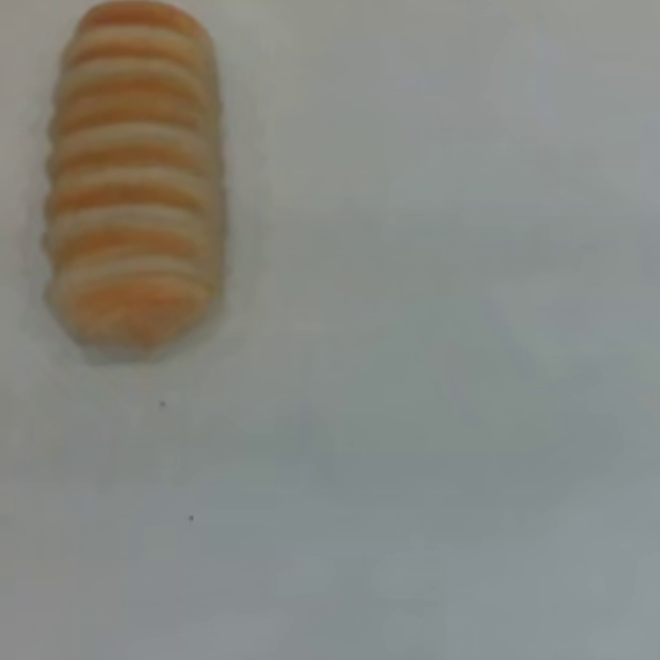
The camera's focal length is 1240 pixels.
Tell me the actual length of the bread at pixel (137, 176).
~14.0 centimeters.
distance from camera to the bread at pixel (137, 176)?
~44.2 centimeters.
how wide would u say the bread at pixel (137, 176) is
~6.4 centimeters.
